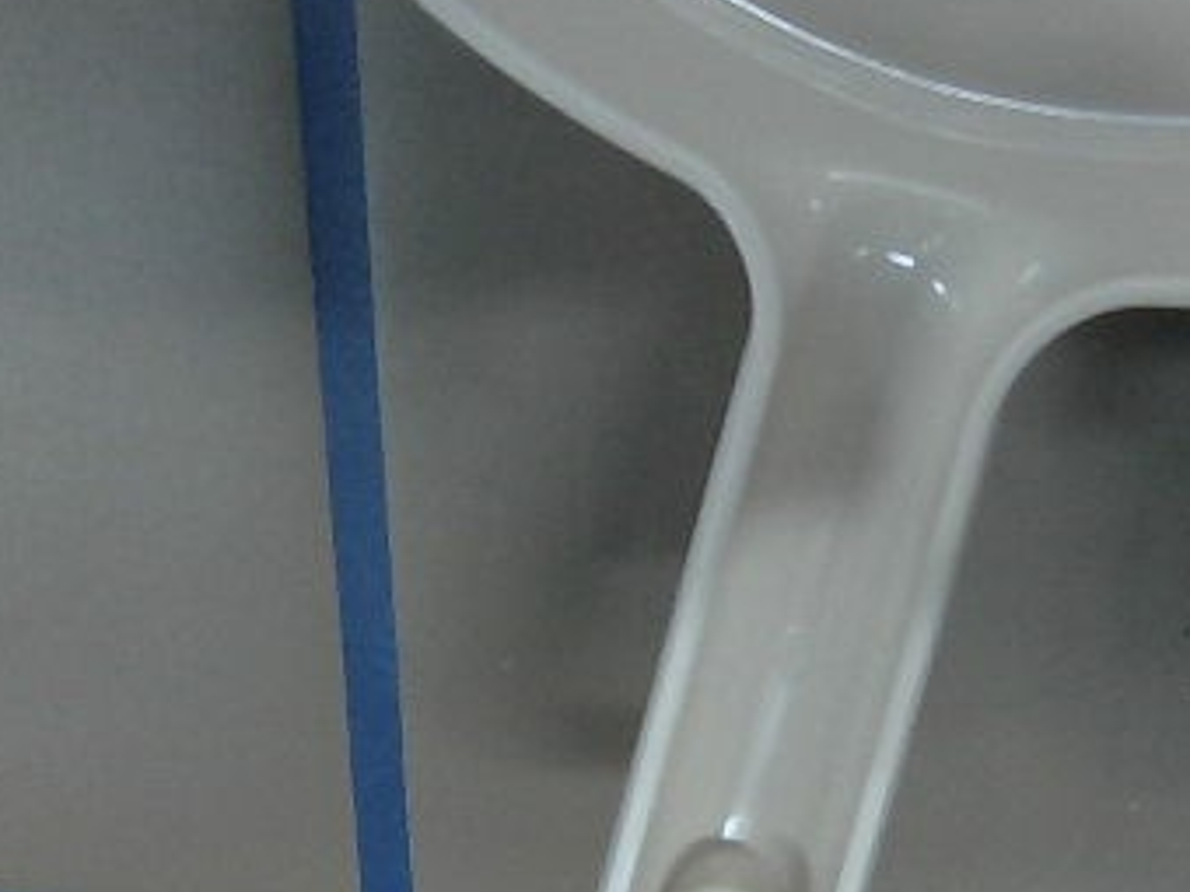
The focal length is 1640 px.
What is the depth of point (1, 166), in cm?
25.8
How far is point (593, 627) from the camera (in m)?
0.27
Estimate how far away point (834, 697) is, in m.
0.22
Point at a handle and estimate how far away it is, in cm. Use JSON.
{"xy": [894, 334], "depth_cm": 21.3}
